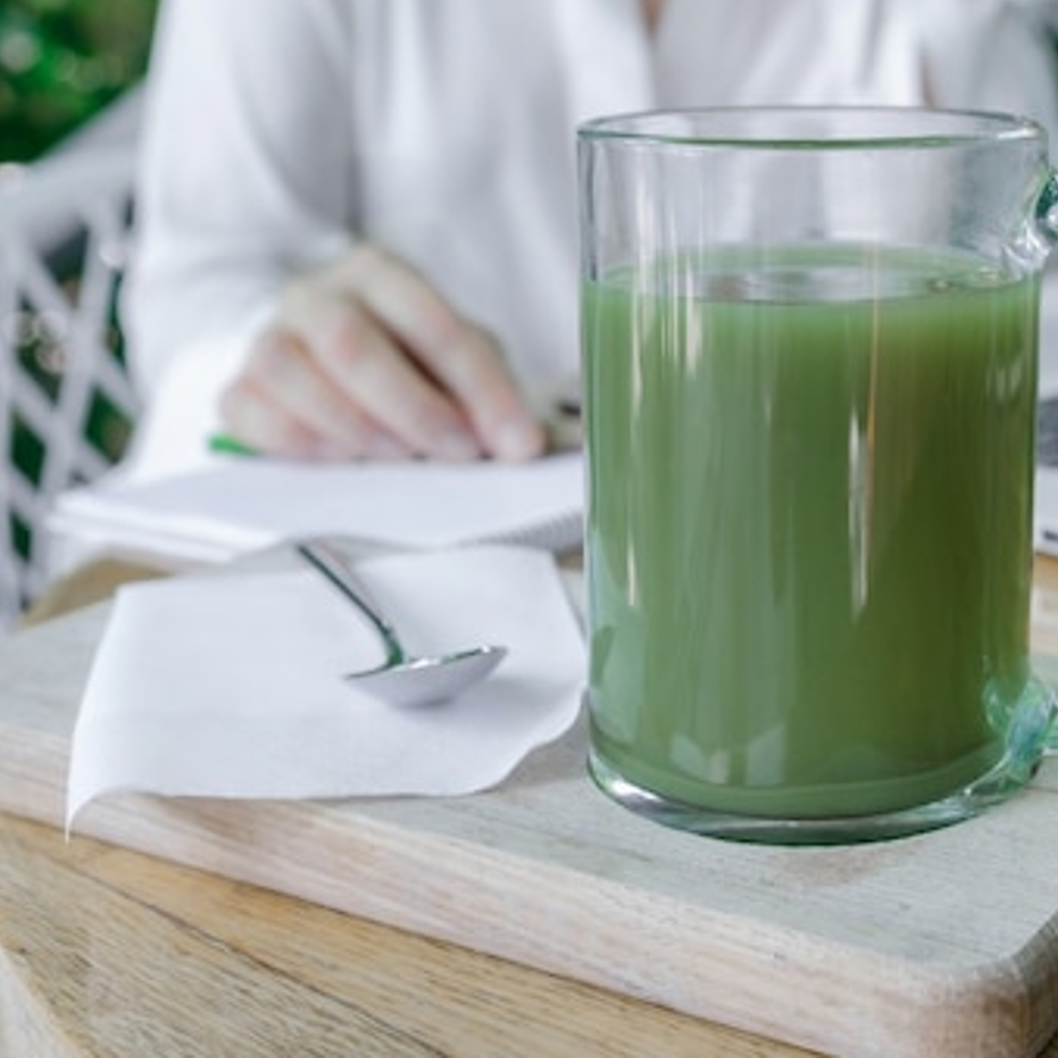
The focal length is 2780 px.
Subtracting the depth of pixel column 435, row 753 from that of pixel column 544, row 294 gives 51.0 cm.
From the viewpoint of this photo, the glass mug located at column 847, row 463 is 46.0 cm away.
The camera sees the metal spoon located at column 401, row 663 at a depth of 50.7 cm.
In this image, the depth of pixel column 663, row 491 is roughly 46.7 cm.
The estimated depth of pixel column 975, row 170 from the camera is 45.9 cm.
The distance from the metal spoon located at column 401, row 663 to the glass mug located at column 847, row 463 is 9.9 cm.
